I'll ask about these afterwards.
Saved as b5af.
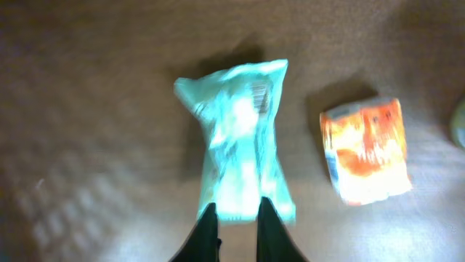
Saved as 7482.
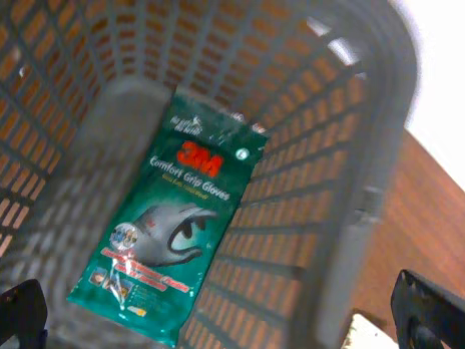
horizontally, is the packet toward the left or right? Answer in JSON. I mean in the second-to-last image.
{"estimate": "right"}

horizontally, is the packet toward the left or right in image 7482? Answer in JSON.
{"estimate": "left"}

